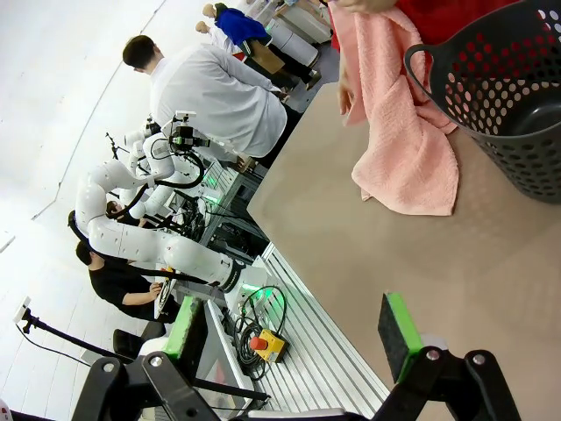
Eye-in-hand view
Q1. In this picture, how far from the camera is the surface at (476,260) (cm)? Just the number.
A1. 41.7

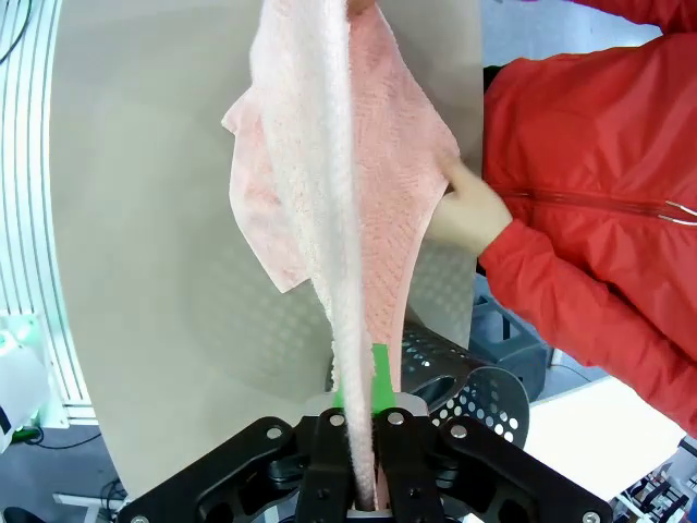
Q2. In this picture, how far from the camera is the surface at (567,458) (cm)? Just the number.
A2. 80.9

